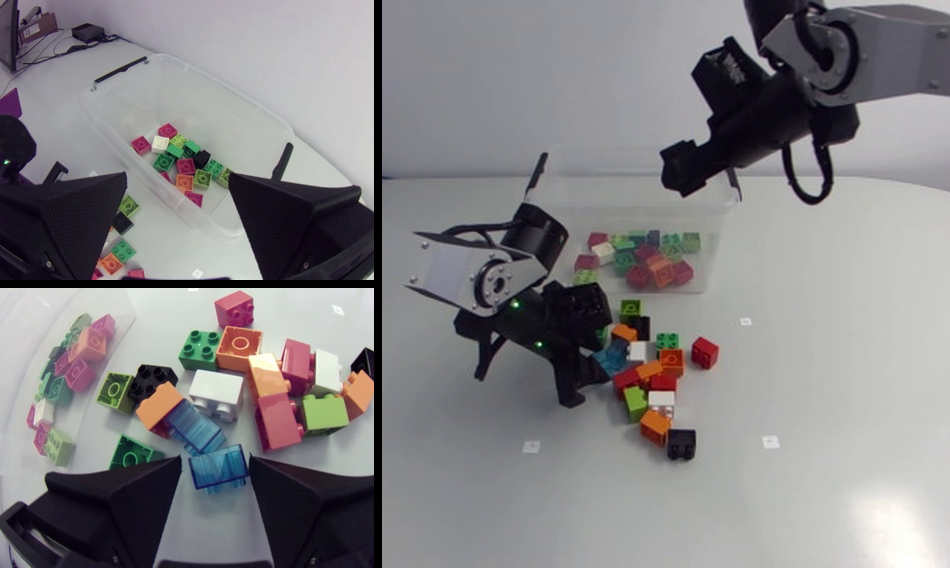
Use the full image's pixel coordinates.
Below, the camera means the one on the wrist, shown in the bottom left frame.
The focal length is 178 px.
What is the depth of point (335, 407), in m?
0.094
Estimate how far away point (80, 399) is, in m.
0.164
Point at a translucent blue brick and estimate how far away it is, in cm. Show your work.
Position in the image: (218, 468)
Endpoints: (192, 477), (246, 463)
Span in the image = sqrt((246 - 192)**2 + (477 - 463)**2) = 56 px
True span ~ 3.3 cm
Depth = focal length * true span / span in the image = 178 * 3.3 / 56 = 10.5 cm
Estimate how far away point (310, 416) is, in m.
0.096
